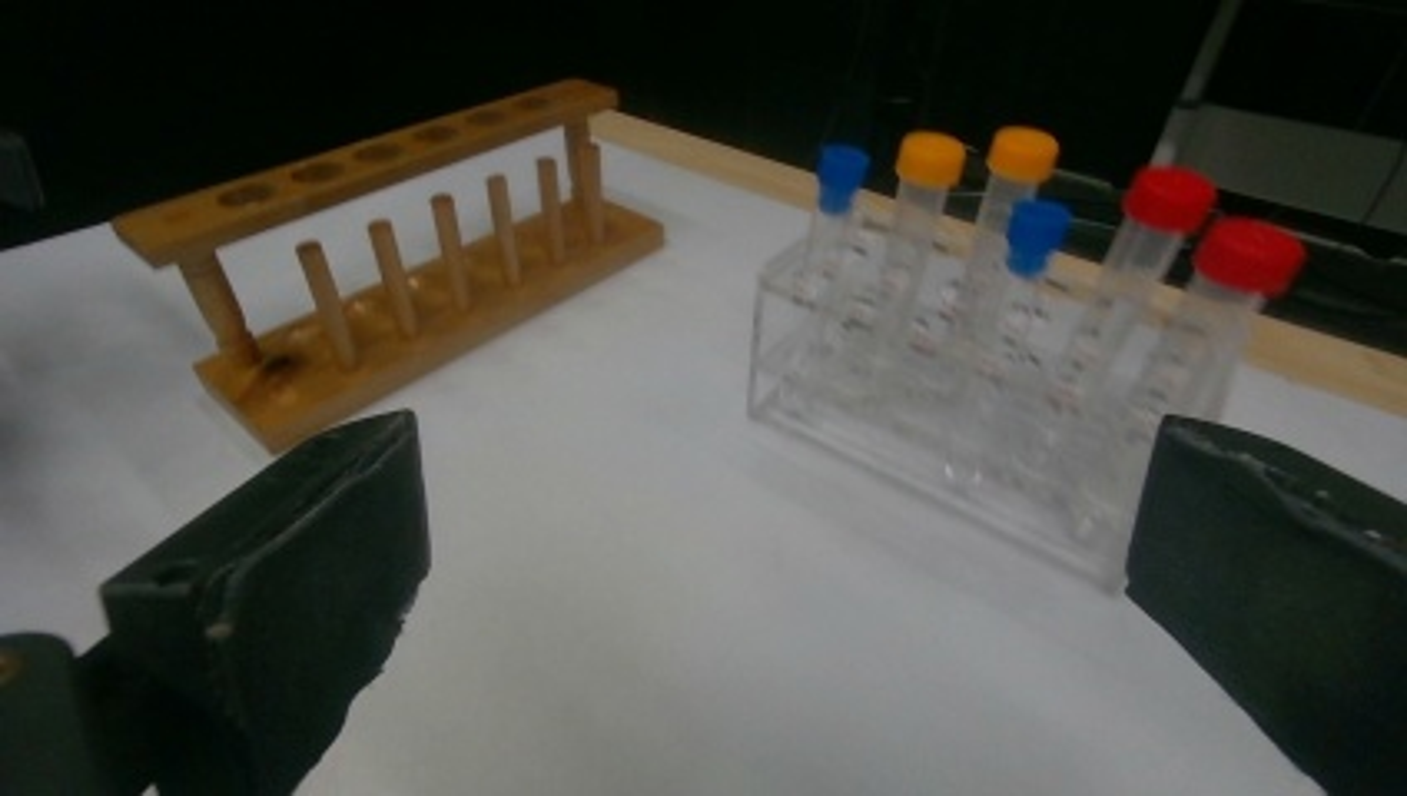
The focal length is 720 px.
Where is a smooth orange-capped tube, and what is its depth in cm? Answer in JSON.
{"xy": [930, 150], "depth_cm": 24.0}
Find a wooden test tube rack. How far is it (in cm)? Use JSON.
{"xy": [300, 373], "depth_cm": 31.4}
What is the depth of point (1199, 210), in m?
0.201
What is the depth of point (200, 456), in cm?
29.5
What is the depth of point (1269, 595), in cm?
6.9
